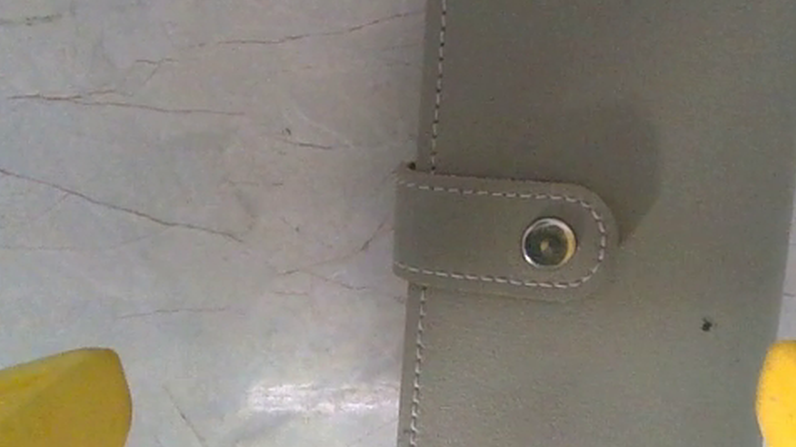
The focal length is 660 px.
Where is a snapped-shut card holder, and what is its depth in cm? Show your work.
Position in the image: (596, 192)
Edges: (398, 204), (784, 253)
Apparent span = √((784 − 398)² + (253 − 204)²) = 389 px
Real span ≈ 7.9 cm
Depth = focal length × real span ÷ apparent span = 660 × 7.9 ÷ 389 = 13.4 cm
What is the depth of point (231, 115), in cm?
14.0
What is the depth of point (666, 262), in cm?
12.6
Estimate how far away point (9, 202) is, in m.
0.14
